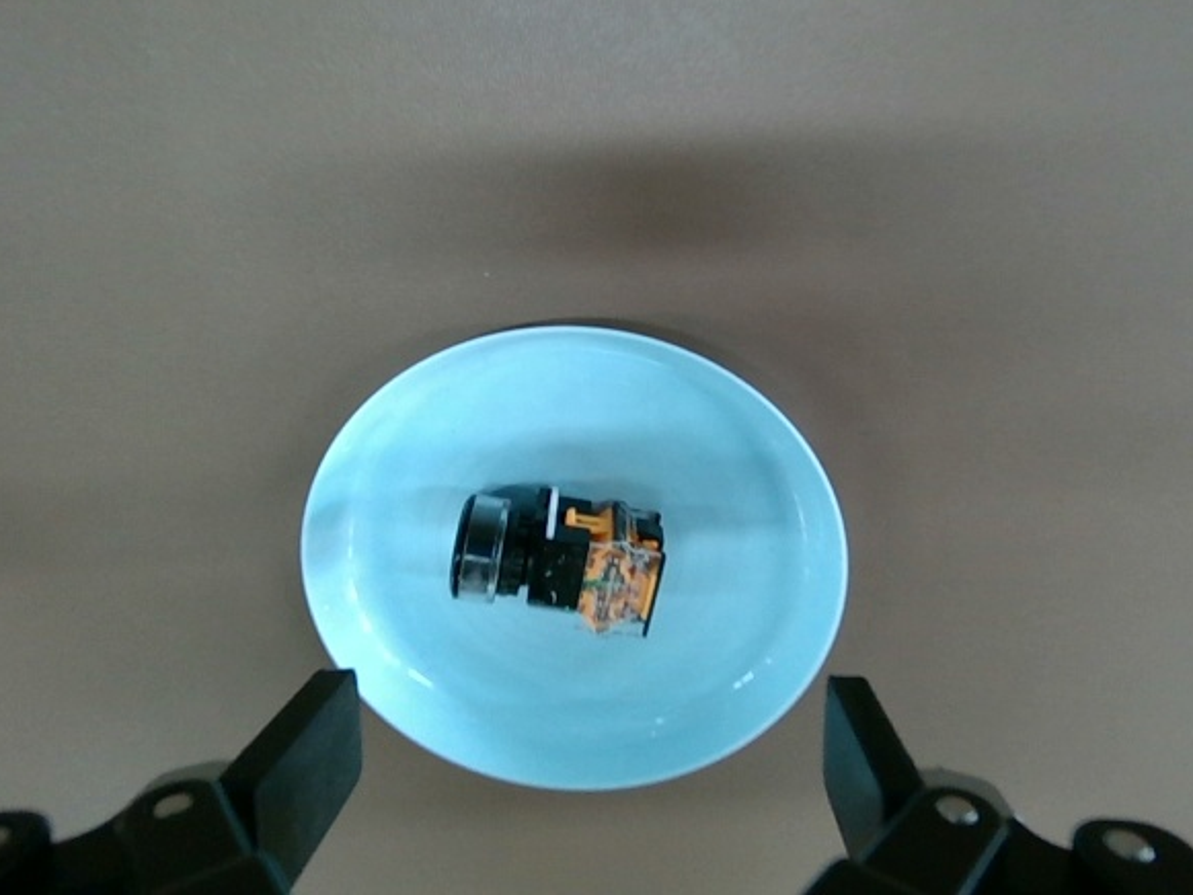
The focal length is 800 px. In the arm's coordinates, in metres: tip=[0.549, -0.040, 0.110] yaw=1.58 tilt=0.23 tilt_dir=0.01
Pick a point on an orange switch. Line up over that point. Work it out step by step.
Orange switch: pixel (559, 561)
Going straight down, the gripper lands at: (616, 461)
Offset right in the picture ≈ -0.017 m
Offset up in the picture ≈ -0.022 m
Picture right, in the arm's axes = (cos(yaw), sin(yaw)) = (cos(1.58), sin(1.58)) = (-0.009, 1.000)
Picture up, in the arm's axes = (-sin(yaw), cos(yaw)) = (-1.000, -0.009)
Move = offset right × picture right + offset up × picture up = -0.017 × (-0.009, 1.000) + (-0.022) × (-1.000, -0.009) = (0.022, -0.017) m
Target = tip + move = (0.549, -0.040) + (0.022, -0.017) = (0.571, -0.057) m
Length of the move = √(0.022² + (-0.017)²) = 0.028 m
Lined up to begin with (within 0.02 m)? 0.028 ≥ 0.02, so no
